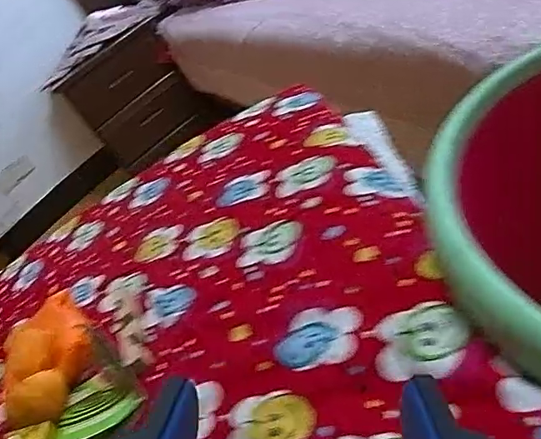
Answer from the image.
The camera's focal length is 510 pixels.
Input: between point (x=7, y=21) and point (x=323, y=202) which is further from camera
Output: Point (x=7, y=21) is further.
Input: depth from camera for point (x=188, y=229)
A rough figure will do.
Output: Approximately 36 cm.
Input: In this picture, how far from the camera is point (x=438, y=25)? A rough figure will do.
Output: About 69 cm.
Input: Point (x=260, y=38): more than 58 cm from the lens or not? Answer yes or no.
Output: Yes
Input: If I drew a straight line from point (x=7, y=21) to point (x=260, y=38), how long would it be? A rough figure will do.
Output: Just about 131 cm.
